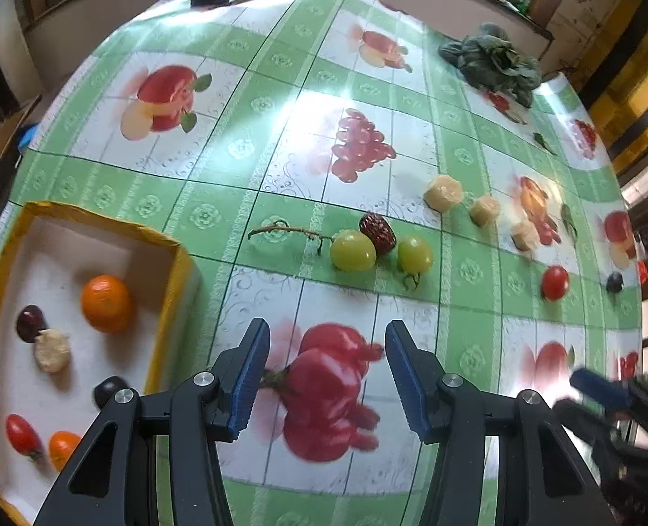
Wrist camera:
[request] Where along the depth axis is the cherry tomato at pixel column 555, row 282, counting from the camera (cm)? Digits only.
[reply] 18.6
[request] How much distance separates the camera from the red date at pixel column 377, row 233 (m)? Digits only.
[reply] 0.178
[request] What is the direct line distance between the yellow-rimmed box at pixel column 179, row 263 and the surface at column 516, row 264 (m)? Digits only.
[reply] 0.258
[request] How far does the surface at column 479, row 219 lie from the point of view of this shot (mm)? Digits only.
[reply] 210
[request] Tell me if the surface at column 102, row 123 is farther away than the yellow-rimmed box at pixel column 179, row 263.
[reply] yes
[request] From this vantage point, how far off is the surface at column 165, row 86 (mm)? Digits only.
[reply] 196
